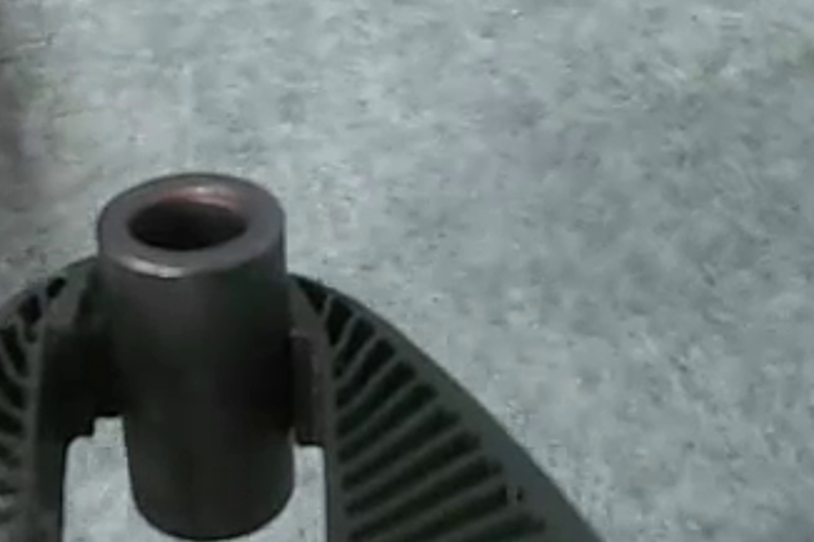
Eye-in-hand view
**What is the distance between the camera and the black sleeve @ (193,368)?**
~122 millimeters

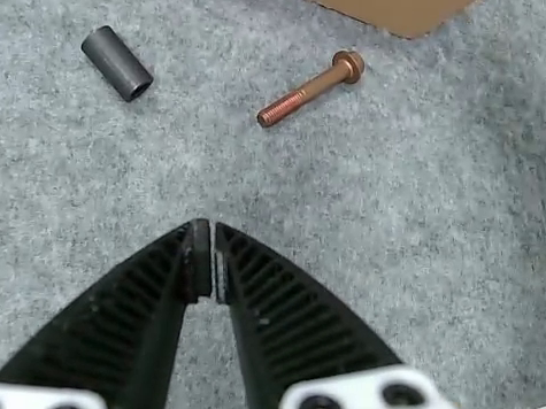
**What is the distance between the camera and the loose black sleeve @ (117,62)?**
~244 millimeters

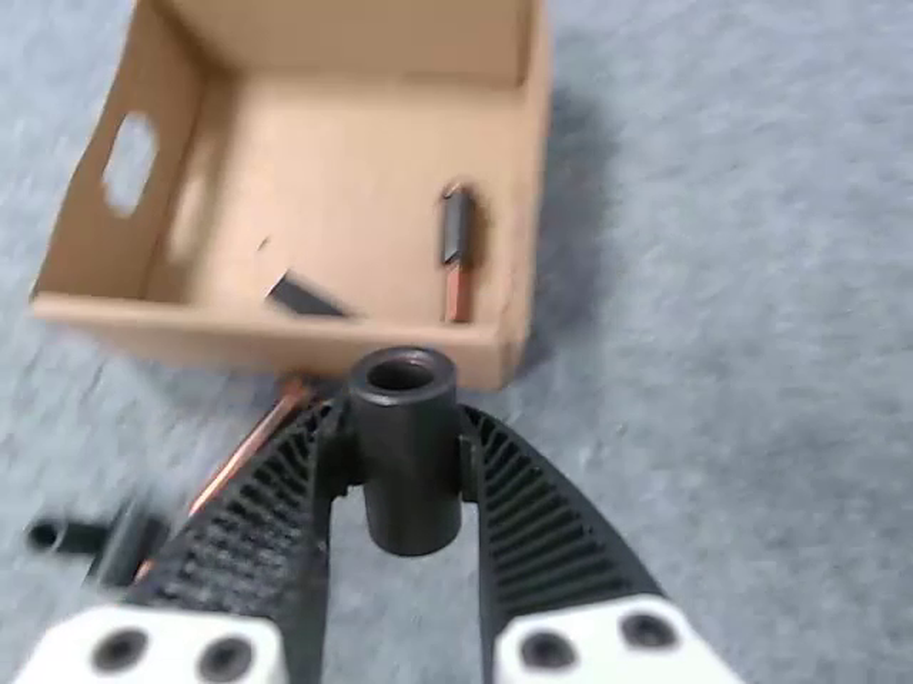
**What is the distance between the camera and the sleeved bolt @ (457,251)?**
~290 millimeters

